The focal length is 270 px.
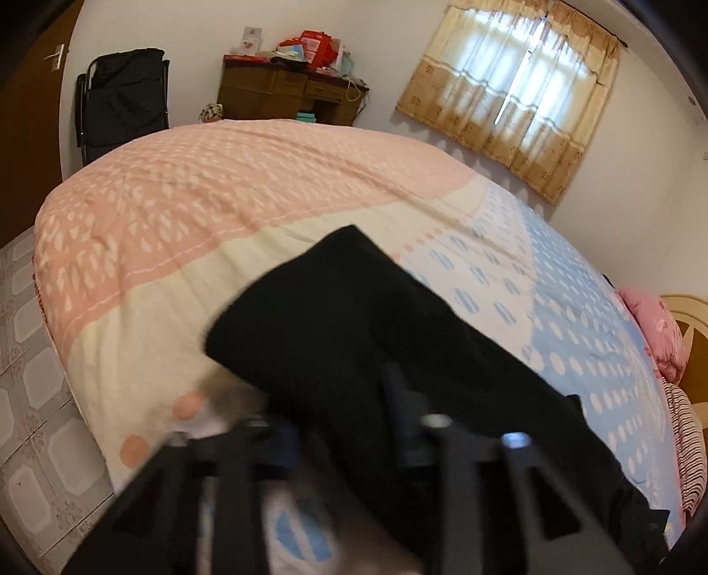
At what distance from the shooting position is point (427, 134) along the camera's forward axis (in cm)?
187.6

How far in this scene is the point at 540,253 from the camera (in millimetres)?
496

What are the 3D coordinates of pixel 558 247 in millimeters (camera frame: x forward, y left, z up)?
(720, -747, 190)

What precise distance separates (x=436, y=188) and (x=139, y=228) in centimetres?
48.9

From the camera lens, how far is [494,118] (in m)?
1.482

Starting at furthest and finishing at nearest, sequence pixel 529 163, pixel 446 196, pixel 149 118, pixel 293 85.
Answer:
pixel 529 163
pixel 293 85
pixel 149 118
pixel 446 196

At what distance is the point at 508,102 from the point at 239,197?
226.6cm

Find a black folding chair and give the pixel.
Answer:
(122, 102)

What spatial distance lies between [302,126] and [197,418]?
1.738 feet

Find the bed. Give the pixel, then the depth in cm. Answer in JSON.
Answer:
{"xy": [199, 212], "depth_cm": 16.2}

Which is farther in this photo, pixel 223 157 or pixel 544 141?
pixel 544 141

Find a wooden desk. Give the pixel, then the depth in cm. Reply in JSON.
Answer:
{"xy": [283, 95], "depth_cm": 131.8}

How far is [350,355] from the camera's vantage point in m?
0.113

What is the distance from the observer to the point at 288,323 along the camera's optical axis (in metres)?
0.109

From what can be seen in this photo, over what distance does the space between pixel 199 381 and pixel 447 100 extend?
2.369m

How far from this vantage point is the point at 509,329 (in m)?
0.225

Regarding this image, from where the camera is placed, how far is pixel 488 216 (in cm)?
49.0

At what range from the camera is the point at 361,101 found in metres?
1.912

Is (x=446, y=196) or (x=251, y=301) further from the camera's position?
(x=446, y=196)

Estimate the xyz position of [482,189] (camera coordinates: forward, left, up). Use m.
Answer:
(0.765, -0.458, 0.376)
